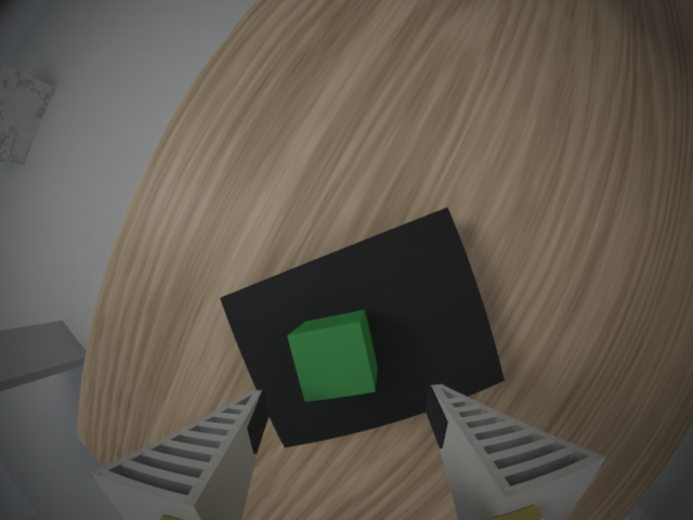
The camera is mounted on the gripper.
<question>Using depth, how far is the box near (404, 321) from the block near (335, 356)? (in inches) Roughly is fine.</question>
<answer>About 2 inches.</answer>
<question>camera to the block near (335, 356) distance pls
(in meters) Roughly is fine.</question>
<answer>0.12 meters, roughly.</answer>
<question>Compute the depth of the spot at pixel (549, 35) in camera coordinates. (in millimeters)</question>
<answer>That's 164 millimeters.</answer>
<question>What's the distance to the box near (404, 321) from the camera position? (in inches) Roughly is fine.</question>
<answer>The depth is 6 inches.</answer>
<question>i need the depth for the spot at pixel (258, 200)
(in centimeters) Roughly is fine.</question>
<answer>About 19 centimeters from the camera.</answer>
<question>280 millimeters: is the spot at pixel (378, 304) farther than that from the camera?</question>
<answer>no</answer>
